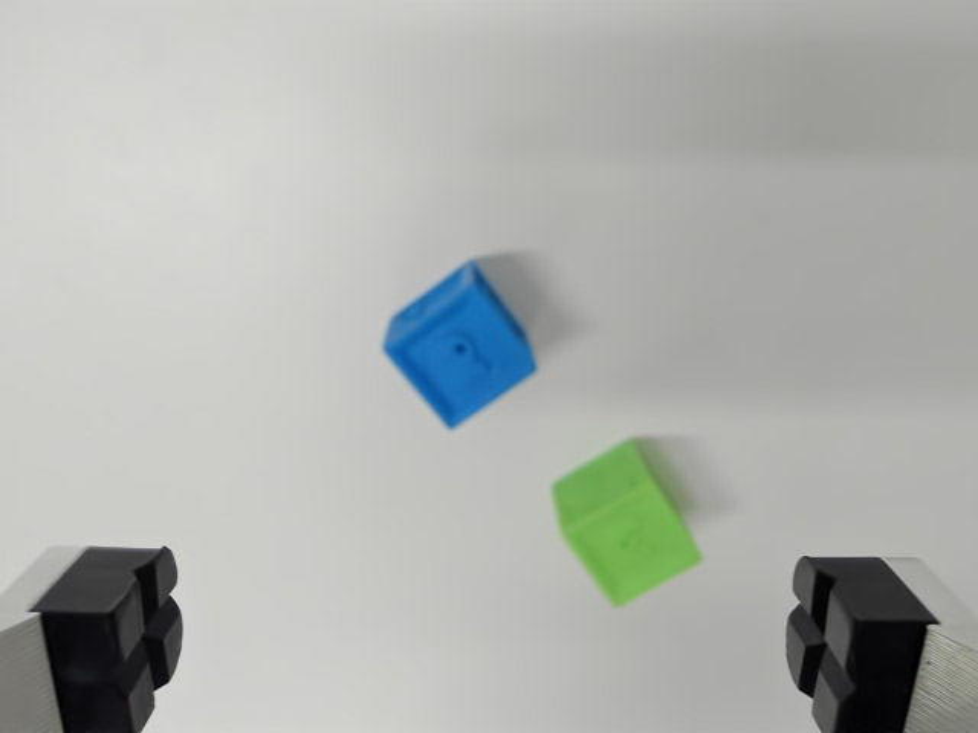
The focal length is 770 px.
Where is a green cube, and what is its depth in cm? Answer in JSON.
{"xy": [627, 524], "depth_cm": 39.7}
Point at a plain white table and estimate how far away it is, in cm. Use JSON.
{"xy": [199, 275], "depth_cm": 39.7}
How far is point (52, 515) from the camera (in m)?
0.440
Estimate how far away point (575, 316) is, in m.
0.411
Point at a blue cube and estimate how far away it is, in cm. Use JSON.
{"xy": [459, 344], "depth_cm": 36.2}
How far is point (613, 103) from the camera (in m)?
0.376
